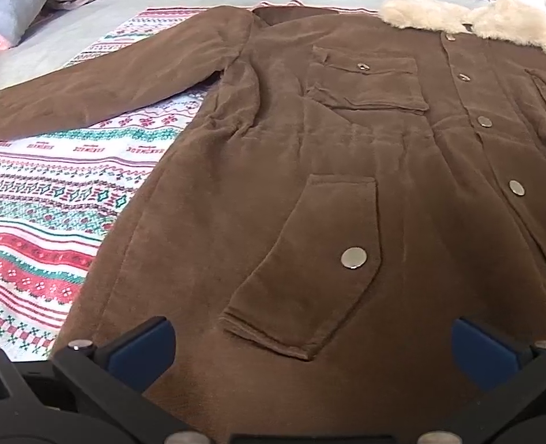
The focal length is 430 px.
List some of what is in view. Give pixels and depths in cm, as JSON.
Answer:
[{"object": "brown coat", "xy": [379, 174], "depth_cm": 28.7}]

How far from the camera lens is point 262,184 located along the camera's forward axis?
29.5 centimetres

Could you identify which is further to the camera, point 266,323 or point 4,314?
point 4,314

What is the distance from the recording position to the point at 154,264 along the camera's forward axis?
0.23m

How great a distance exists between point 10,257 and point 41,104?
0.740 feet

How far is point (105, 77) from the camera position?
468 mm

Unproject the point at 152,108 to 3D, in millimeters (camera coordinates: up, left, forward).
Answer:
(117, 127, 425)

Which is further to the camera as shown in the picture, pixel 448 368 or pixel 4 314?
pixel 4 314

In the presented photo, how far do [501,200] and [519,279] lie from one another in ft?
0.20

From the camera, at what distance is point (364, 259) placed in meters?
0.23

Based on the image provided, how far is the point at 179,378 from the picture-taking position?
0.630 feet

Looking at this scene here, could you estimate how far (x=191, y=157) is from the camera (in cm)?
29.9

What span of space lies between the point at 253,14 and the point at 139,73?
17.8 centimetres

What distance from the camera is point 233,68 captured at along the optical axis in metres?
0.40

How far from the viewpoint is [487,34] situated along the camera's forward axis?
471 millimetres

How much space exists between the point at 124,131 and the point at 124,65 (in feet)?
0.43

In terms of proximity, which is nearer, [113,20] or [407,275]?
[407,275]

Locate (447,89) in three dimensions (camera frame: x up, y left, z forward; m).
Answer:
(0.131, -0.170, 0.386)
